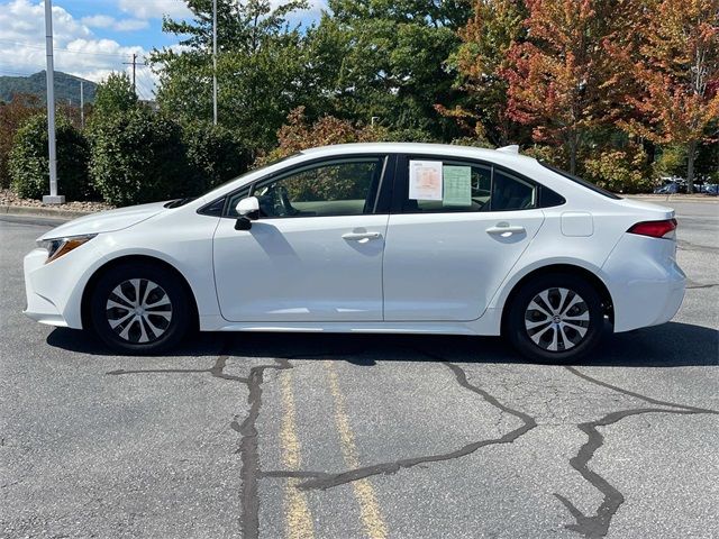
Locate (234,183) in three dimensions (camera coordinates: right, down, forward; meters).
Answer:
(-0.94, -0.64, 5.26)

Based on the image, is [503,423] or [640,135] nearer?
[503,423]

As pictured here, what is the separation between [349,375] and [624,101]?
21.1 m

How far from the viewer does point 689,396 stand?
4.64 m

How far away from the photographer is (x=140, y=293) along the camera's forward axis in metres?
5.12

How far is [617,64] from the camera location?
2194cm

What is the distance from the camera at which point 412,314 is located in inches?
201

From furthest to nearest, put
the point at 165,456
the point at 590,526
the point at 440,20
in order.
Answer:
the point at 440,20 > the point at 165,456 > the point at 590,526

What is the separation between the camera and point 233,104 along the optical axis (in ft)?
80.8

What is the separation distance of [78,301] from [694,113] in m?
21.1

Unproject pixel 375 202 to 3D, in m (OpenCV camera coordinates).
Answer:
(0.12, -0.49, 5.15)

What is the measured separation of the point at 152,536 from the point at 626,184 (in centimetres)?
2236

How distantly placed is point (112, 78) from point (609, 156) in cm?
2860

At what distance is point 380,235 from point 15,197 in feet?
47.0

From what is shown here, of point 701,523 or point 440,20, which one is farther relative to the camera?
point 440,20

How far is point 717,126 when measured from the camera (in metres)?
23.8

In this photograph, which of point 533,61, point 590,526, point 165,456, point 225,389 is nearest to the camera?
point 590,526

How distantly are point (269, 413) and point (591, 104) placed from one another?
2133 cm

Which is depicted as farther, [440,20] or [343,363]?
[440,20]

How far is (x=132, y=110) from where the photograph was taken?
15148 millimetres

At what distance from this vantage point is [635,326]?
515cm

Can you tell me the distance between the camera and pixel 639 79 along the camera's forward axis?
21812 millimetres

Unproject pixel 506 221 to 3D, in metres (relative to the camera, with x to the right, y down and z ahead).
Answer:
(1.06, -0.35, 5.07)
